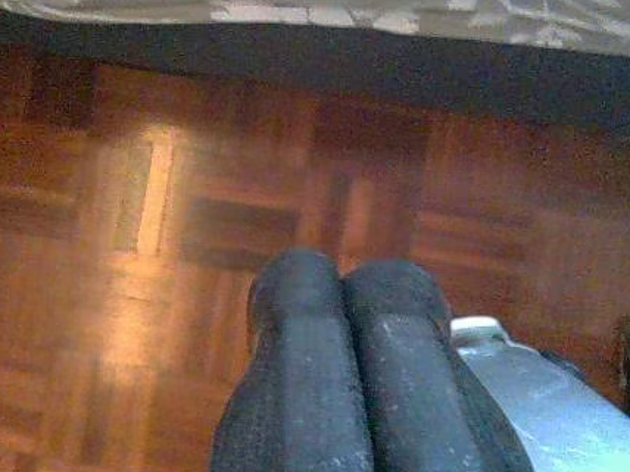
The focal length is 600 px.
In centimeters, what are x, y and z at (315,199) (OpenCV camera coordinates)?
(0.0, -4.1, 67.0)

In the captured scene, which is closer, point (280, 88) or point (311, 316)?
point (311, 316)

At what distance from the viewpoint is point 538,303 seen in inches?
26.27

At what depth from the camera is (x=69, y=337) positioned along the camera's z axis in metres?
0.67

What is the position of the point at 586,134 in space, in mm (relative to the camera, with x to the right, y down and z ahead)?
(300, -112, 666)

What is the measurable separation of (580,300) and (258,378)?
0.68 meters

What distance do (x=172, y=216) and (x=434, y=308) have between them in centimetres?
61.9

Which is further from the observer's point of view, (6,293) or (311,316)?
(6,293)

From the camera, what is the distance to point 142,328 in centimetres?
67.4

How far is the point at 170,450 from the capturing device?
2.235 ft

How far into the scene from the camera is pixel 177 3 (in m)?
0.41

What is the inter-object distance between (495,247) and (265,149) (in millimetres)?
280

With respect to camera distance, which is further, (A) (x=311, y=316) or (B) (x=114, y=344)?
(B) (x=114, y=344)

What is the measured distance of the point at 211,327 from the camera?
67.4 centimetres

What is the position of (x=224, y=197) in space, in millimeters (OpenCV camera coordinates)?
(-103, -43, 670)

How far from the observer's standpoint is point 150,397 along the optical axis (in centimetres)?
67.8

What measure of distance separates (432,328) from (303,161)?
60.6cm

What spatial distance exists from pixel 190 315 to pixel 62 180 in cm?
21.3

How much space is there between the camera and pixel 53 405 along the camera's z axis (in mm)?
678

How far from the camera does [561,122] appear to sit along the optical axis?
0.64 metres
